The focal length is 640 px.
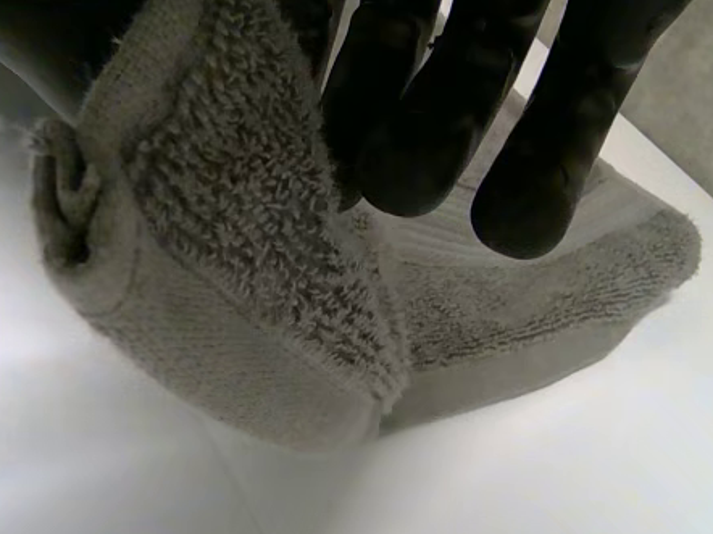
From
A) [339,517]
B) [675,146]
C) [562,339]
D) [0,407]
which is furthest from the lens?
[675,146]

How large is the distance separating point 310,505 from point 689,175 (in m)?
0.533

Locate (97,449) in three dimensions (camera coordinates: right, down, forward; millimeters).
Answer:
(-66, 46, 158)

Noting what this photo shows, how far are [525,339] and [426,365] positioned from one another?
0.054 meters

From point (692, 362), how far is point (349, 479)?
243 mm

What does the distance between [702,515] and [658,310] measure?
0.441 ft

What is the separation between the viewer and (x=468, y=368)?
0.242m

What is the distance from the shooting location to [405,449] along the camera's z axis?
0.692ft

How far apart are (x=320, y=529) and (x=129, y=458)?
0.056 meters

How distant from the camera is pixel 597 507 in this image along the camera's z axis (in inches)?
9.40

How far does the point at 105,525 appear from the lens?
0.483 feet

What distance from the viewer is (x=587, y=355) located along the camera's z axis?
0.946 feet

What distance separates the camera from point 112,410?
16.7cm

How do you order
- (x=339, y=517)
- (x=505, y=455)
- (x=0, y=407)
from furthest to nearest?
1. (x=505, y=455)
2. (x=339, y=517)
3. (x=0, y=407)

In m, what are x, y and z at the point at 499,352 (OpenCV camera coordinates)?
(0.056, 0.034, 0.253)

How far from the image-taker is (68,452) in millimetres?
154

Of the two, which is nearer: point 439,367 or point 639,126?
point 439,367

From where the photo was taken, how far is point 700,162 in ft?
1.894

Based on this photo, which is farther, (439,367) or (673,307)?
(673,307)

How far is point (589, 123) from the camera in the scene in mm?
115

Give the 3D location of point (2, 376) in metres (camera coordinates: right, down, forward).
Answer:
(-0.091, 0.028, 0.157)

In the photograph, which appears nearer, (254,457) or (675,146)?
(254,457)

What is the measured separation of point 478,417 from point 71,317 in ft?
0.481
